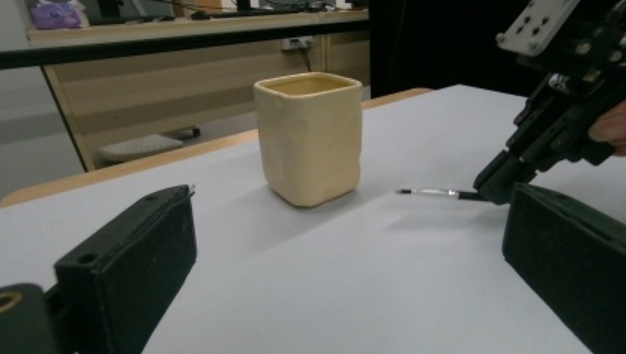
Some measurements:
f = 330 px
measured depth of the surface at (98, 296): 6 centimeters
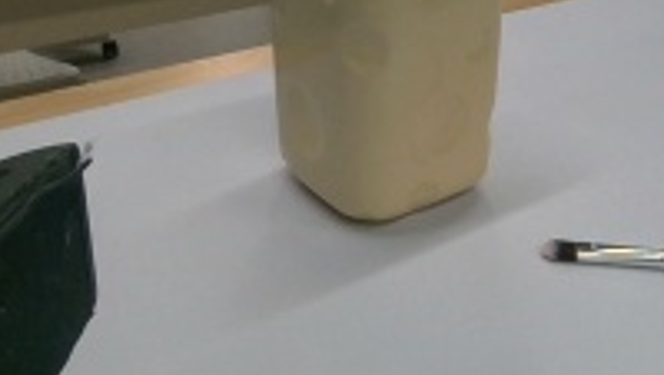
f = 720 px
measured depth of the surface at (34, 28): 141 centimeters
